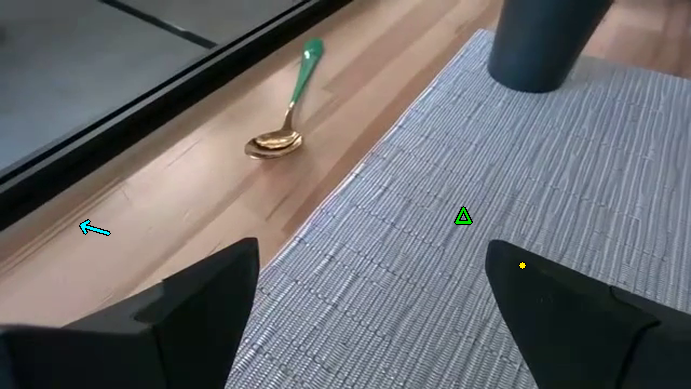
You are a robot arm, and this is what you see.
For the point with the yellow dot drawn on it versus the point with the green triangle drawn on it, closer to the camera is the point with the yellow dot drawn on it.
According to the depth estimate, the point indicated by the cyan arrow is 20.1 cm from the camera.
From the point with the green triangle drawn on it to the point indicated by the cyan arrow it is 22.0 cm.
